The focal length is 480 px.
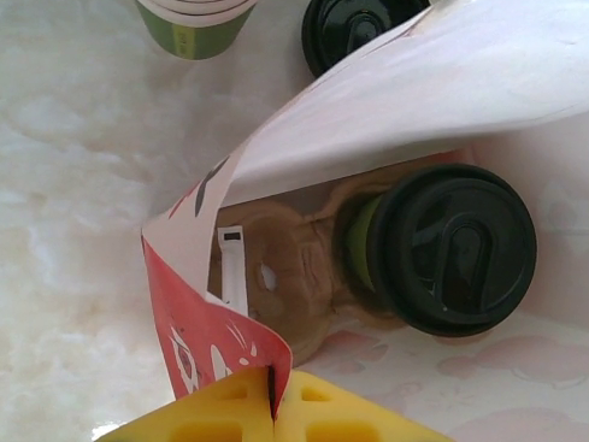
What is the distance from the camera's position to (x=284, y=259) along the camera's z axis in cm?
31.4

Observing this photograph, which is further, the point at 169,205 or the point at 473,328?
the point at 169,205

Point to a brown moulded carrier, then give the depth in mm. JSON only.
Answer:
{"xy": [292, 267], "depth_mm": 314}

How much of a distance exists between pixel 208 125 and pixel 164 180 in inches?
1.92

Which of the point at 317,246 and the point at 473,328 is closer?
the point at 473,328

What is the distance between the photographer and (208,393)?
0.261ft

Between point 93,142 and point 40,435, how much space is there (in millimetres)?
200

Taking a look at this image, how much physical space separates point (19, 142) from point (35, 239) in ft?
0.210

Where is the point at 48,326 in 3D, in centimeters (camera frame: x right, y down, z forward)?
(-16.4, 7.1, 30.7)

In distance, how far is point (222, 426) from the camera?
0.072 metres

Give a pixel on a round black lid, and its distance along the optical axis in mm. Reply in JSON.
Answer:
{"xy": [451, 247], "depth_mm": 255}

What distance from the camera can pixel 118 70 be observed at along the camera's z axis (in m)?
0.314

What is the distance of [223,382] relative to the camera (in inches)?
3.26

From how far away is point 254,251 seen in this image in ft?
1.026

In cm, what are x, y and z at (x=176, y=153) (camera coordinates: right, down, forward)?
(-8.1, -4.6, 32.3)

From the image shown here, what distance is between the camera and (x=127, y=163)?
1.038 ft

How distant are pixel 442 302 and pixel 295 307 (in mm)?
99

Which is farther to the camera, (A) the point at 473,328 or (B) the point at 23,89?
(B) the point at 23,89

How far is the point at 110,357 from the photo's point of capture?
0.316 m
